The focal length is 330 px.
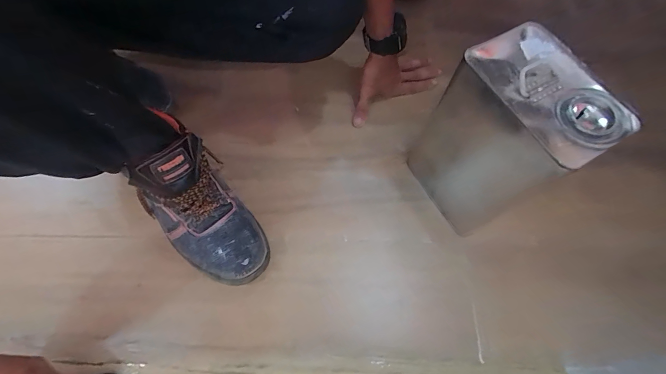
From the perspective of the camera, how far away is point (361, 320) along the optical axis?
460 millimetres

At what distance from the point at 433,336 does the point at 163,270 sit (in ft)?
1.283

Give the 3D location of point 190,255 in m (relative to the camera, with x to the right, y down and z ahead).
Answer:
(-0.194, 0.093, 0.447)

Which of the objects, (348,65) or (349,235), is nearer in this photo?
(349,235)

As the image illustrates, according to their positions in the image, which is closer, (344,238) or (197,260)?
(197,260)

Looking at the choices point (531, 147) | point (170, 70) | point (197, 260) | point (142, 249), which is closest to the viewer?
point (531, 147)

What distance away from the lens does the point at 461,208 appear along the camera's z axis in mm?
523

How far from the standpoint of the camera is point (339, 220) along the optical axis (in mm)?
510

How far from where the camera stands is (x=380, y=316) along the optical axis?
460mm

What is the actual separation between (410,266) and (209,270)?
0.930ft

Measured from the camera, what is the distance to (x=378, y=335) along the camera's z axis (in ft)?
1.475

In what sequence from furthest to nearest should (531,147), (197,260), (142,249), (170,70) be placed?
(170,70) > (142,249) > (197,260) > (531,147)

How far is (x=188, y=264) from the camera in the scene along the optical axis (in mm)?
475

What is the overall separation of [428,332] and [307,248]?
0.206 meters

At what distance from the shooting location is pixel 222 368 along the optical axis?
0.424 metres

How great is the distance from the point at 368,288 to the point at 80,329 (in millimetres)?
394

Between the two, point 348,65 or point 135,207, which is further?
point 348,65

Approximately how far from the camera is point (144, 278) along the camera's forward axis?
468 mm

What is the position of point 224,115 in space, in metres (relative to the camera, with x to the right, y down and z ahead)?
(-0.188, -0.124, 0.569)

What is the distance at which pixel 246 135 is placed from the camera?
562 mm

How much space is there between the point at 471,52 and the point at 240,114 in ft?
1.263

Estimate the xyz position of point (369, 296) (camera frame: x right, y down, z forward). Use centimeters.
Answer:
(5.3, 15.8, 47.2)

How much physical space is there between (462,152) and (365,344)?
29.6 cm
